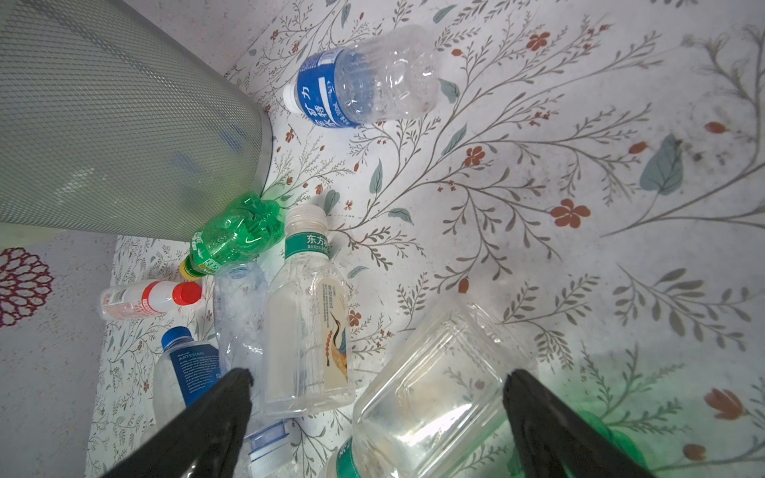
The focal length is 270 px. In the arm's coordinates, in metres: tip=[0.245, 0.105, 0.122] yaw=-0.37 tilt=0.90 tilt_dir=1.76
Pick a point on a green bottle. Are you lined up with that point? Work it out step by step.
Green bottle: pixel (232, 238)
Spot straight below the gripper: (438, 365)
Error right in the image ≈ -0.231 m
Error up in the image ≈ 0.095 m
Image right, in the arm's axes = (cos(yaw), sin(yaw)) = (cos(-0.37), sin(-0.37)) = (0.932, -0.362)
Image up, in the arm's axes = (-sin(yaw), cos(yaw)) = (0.362, 0.932)
Move = error right × image right + error up × image up = -0.231 × (0.932, -0.362) + 0.095 × (0.362, 0.932) = (-0.181, 0.172) m
Target = tip + move = (0.245, 0.105) + (-0.181, 0.172) = (0.064, 0.277) m
Distance to move = √((-0.181)² + 0.172²) = 0.250 m
Lined up (within 0.02 m)? 0.250 ≥ 0.02, so no
